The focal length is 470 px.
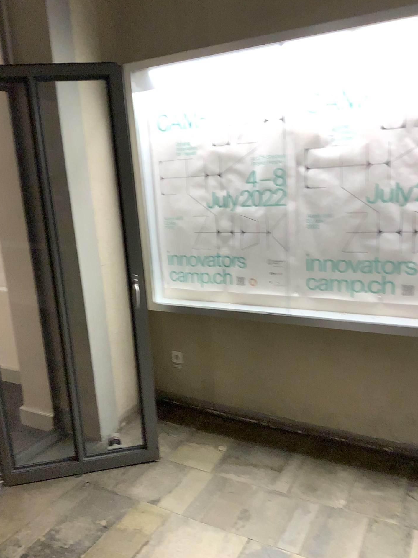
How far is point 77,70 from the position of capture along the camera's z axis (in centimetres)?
223

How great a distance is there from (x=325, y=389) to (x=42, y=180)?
1.92m

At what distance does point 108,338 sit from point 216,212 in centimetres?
101

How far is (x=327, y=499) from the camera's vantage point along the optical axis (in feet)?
7.50

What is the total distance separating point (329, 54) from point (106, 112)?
1117 mm

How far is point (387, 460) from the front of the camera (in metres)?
2.54

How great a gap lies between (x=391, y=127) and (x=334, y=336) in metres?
1.14

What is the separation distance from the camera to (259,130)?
2.58 meters

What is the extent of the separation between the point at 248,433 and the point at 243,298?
32.9 inches

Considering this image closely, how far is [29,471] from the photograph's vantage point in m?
2.53

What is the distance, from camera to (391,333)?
240cm

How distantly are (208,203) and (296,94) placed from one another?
2.59ft

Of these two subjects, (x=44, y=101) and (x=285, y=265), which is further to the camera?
(x=285, y=265)

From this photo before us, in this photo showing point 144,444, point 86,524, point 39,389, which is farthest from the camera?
point 39,389

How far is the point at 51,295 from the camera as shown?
8.06 feet

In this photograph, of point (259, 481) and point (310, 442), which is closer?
point (259, 481)

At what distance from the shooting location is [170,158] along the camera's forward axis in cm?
289

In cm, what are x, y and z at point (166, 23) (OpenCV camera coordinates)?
(-25, -151, 277)

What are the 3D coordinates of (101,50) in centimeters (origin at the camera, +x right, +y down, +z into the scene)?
(-63, -134, 276)

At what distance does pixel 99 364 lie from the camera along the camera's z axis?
2.87 metres

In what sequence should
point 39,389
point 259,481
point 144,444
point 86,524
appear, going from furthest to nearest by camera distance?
1. point 39,389
2. point 144,444
3. point 259,481
4. point 86,524

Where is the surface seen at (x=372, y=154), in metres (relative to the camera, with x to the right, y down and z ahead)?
(0.81, -0.62, 2.33)

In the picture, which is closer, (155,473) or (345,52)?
(345,52)
